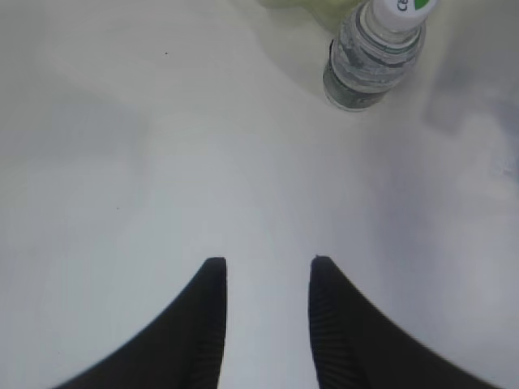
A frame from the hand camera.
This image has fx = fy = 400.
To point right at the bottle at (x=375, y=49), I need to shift 0.069m to the right and 0.063m up.
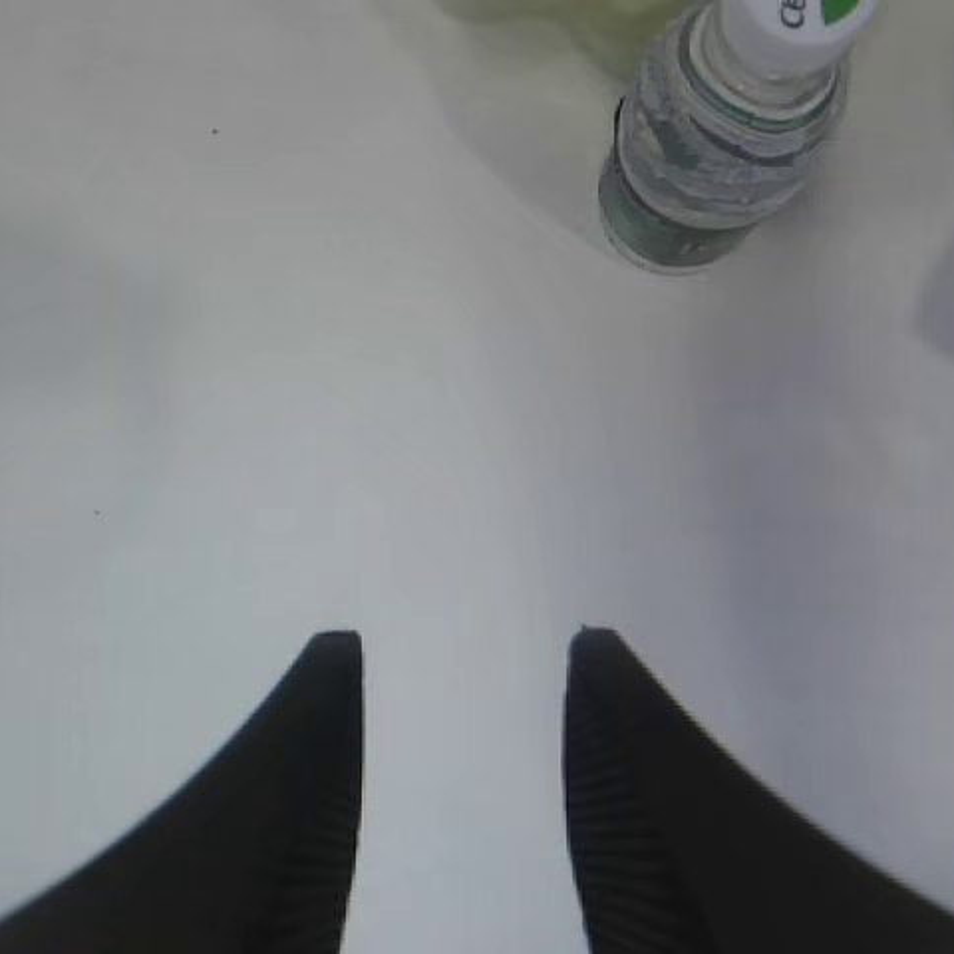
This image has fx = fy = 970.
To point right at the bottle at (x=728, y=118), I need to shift 0.069m to the right and 0.064m up.
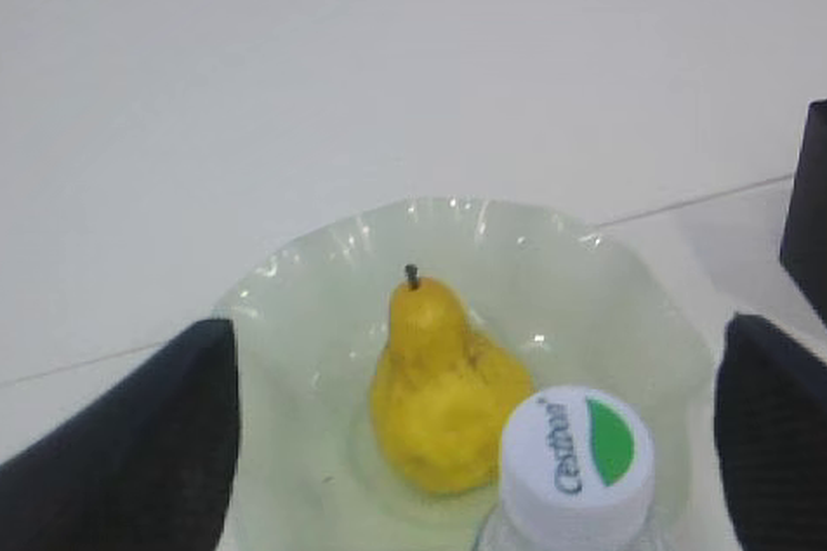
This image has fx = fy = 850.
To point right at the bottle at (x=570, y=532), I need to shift 0.019m to the right and 0.055m down.
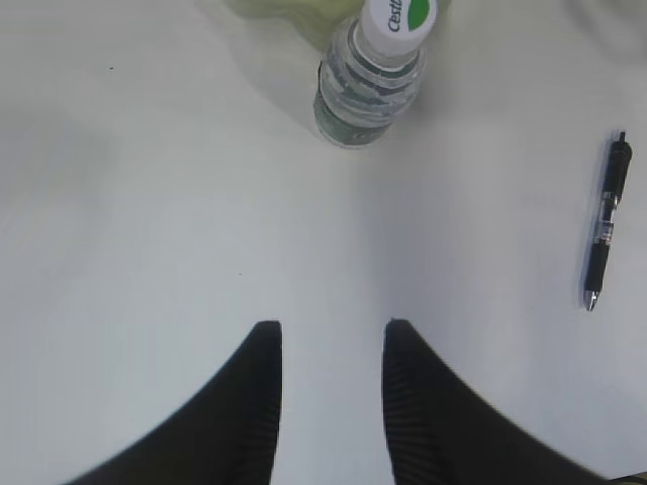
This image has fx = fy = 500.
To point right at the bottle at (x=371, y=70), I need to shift 0.021m to the right and 0.059m up.
